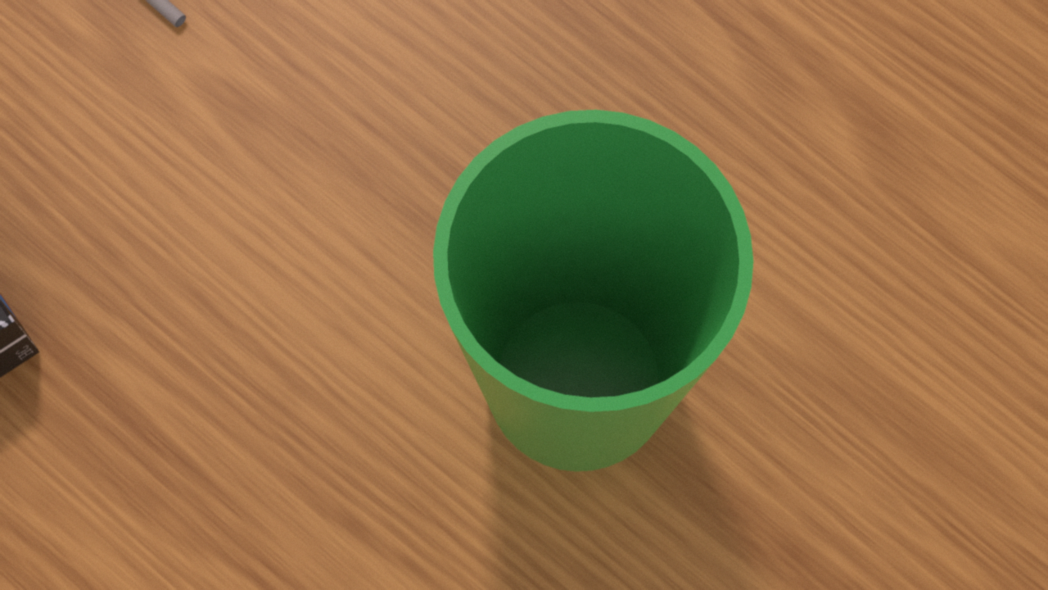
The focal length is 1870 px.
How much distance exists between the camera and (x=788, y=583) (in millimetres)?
472

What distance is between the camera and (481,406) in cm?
48.6

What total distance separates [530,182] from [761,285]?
0.10 m

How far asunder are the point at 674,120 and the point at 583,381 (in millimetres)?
80

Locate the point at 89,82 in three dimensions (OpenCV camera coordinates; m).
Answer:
(-0.120, -0.058, 0.515)

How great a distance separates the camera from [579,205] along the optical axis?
17.37 inches

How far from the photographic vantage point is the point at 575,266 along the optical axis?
472 mm

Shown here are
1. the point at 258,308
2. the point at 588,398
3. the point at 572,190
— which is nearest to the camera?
the point at 588,398

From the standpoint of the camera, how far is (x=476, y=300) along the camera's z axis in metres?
0.44

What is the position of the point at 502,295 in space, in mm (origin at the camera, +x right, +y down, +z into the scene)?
(-5, 0, 463)

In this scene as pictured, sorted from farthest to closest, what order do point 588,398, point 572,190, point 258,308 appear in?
1. point 258,308
2. point 572,190
3. point 588,398

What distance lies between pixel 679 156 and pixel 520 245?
5.8 cm

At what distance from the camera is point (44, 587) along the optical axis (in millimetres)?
471

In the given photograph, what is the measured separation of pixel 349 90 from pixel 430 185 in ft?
0.12

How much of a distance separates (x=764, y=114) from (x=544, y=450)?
12.2 centimetres

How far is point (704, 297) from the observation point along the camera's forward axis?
0.43m

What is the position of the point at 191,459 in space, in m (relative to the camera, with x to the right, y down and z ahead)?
(-0.086, 0.042, 0.481)

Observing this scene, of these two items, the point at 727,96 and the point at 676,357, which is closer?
the point at 676,357

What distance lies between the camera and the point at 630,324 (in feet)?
1.61

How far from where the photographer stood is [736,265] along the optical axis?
39.9cm

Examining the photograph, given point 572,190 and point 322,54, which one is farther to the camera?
point 322,54

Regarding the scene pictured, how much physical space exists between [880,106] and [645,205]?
0.365 ft
